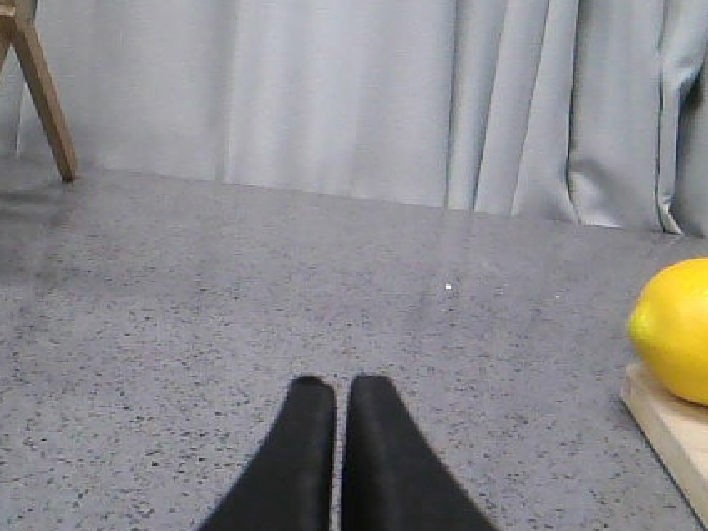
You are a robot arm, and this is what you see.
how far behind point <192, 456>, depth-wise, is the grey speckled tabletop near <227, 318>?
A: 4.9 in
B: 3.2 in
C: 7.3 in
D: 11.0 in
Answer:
A
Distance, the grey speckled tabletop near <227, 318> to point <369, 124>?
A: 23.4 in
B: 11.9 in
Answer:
B
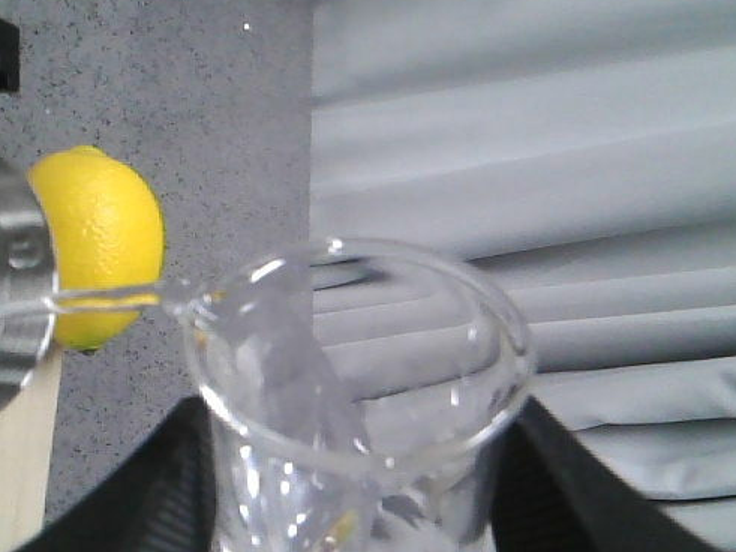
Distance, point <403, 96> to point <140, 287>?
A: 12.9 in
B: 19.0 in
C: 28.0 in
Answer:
B
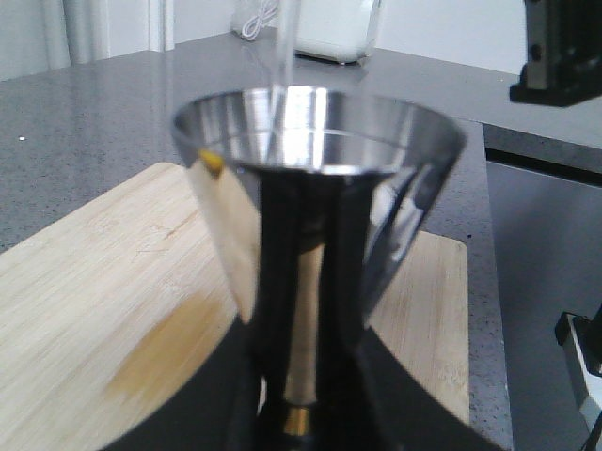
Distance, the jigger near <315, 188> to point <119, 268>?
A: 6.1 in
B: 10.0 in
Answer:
B
